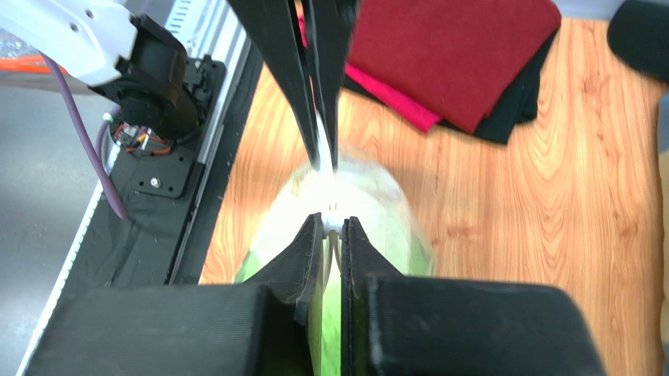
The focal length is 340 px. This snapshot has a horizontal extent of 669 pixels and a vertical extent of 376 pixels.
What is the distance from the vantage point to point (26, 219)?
42.1cm

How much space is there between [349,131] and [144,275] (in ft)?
0.982

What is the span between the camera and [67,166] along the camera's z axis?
1.443 feet

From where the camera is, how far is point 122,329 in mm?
32

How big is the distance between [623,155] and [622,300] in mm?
167

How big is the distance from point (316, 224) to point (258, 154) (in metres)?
0.311

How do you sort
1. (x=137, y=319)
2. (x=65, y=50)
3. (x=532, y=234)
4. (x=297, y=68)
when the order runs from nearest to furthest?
(x=137, y=319), (x=297, y=68), (x=65, y=50), (x=532, y=234)

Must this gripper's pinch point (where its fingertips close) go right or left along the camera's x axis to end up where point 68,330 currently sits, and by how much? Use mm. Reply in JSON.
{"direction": "left", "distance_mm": 24}

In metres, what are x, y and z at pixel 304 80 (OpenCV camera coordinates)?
(-0.009, -0.039, 0.124)

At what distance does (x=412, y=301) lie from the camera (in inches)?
1.30

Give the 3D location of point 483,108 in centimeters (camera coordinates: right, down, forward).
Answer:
(17.5, -8.9, 38.3)

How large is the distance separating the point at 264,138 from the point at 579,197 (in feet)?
1.251

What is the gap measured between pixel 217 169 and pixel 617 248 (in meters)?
0.471

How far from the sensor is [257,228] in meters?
0.399

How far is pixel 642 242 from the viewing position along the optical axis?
0.362 meters

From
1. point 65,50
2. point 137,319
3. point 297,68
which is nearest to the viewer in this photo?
point 137,319

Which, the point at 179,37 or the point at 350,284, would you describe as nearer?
the point at 350,284

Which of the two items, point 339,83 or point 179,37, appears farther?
point 179,37

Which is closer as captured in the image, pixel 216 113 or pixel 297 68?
pixel 297 68

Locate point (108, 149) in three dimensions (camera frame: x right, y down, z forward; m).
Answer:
(-0.293, -0.050, 0.443)

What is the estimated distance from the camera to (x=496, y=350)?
0.030m

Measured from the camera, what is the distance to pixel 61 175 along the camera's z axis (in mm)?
437

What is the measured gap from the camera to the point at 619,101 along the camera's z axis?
0.414 meters

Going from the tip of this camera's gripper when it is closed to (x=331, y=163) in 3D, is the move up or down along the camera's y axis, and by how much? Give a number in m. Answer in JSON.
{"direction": "up", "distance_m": 0.028}

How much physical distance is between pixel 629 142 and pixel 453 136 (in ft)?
0.671

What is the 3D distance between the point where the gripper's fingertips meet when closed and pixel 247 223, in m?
0.271

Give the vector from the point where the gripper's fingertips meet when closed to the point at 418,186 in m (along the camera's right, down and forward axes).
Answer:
(0.106, -0.018, 0.250)
